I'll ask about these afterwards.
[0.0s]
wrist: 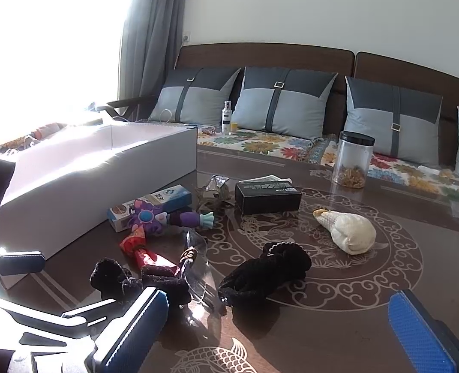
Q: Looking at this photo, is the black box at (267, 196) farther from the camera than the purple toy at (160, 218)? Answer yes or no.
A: Yes
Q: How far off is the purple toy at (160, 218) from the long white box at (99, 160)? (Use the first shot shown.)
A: Straight line: 13.5cm.
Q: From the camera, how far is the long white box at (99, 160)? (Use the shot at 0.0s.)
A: The depth is 37.1cm.
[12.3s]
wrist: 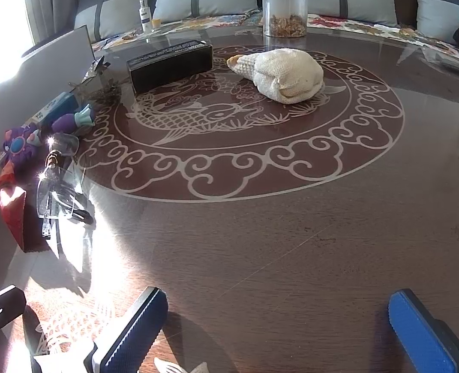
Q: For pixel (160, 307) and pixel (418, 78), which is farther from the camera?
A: Pixel (418, 78) sits farther back.
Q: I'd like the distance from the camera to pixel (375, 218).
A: It's 13.0cm away.
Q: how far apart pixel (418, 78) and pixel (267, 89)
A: My estimate is 23.8cm.
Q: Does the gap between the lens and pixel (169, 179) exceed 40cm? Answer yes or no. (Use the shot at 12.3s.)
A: No
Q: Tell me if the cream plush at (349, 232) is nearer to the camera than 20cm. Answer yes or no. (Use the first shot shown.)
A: No
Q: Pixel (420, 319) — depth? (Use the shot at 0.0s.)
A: That's 6.6cm.
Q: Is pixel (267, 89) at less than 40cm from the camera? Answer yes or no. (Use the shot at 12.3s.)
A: Yes
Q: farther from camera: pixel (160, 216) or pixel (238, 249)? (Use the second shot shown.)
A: Looks like pixel (160, 216).
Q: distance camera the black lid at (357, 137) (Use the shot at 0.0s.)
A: 53.0cm from the camera.
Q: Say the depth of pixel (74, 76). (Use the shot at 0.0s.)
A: Roughly 173.3cm from the viewpoint.
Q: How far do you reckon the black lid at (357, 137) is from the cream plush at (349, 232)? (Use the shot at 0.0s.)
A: Close to 30.3cm.
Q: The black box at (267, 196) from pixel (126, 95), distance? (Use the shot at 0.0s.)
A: roughly 182.8cm
